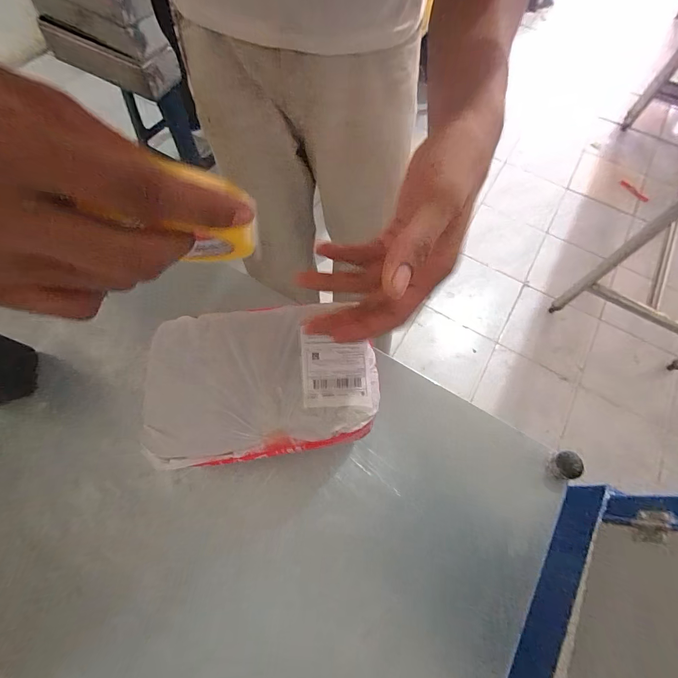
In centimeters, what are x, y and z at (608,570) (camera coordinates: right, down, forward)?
(27.0, 23.2, 34.2)

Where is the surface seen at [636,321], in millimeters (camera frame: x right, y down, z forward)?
(1136, -68, 1306)

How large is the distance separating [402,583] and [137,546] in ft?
0.77

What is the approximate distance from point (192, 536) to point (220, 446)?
0.331 feet

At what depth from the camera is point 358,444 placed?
1.098 ft

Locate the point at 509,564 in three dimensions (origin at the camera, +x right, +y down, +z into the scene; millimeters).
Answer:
(147, 194, 295)

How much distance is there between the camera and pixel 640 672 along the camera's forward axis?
11.28 inches

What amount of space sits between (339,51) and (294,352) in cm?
37.9

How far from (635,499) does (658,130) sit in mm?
2306

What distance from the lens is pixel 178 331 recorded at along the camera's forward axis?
1.002ft

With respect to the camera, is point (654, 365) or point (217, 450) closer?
point (217, 450)

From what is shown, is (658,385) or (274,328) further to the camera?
(658,385)

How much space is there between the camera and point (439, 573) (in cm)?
30.0

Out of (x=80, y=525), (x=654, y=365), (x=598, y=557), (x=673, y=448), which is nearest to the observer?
(x=80, y=525)

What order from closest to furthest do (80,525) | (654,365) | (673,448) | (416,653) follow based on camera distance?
(416,653)
(80,525)
(673,448)
(654,365)

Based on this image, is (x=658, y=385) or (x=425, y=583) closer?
(x=425, y=583)

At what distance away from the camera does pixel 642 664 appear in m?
0.29

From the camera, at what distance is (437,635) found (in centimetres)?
27.7

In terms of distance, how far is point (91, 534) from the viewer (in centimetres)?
30.0

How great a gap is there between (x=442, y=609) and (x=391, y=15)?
23.86 inches

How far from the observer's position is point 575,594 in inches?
14.09

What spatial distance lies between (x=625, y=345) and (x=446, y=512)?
1354mm

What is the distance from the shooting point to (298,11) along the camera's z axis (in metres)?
0.39
